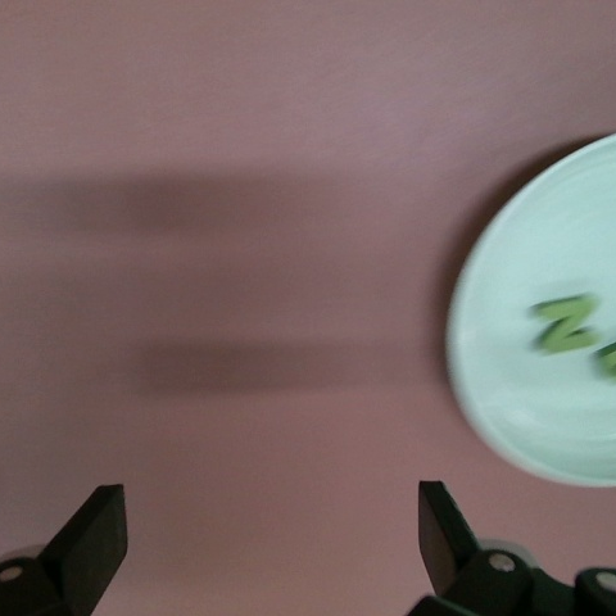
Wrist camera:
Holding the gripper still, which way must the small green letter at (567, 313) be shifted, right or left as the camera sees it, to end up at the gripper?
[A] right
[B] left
B
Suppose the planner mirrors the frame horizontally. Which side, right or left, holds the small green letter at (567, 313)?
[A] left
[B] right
A
